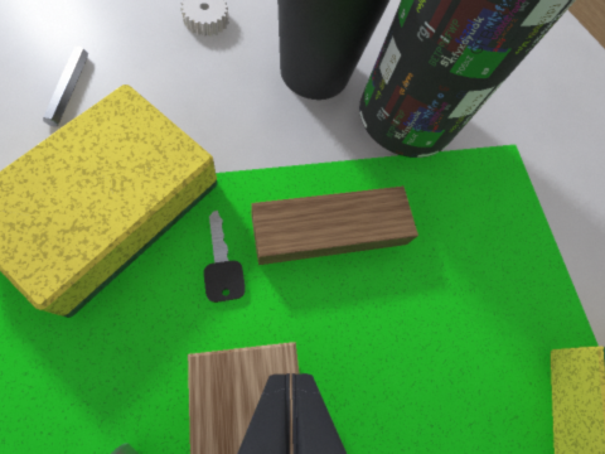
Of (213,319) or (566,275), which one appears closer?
(213,319)

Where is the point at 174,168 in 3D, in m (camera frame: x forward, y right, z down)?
(0.194, -0.065, -0.030)

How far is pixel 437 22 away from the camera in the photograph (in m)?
0.165

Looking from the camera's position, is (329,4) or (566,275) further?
(566,275)

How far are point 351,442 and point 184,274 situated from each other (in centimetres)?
11.9

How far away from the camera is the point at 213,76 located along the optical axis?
0.254 metres

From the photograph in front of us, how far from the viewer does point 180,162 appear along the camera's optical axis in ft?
0.641

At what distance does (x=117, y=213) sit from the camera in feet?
0.596

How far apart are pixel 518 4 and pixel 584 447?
0.195 meters

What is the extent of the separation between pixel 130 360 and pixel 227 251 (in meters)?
0.072

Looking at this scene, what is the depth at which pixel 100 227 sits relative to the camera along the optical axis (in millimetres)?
178

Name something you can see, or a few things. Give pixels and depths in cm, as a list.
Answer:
- block (332, 225): 20.9 cm
- can (446, 67): 17.8 cm
- cup (324, 42): 20.7 cm
- key (222, 267): 20.7 cm
- cube (232, 392): 15.0 cm
- sponge (86, 201): 18.2 cm

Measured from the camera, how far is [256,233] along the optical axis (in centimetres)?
20.2

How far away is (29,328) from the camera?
18.7 cm

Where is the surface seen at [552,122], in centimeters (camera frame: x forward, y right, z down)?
(27.8, 17.6, -7.4)

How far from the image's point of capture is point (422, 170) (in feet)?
0.818

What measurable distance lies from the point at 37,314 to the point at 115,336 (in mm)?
40

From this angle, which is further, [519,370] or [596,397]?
[519,370]
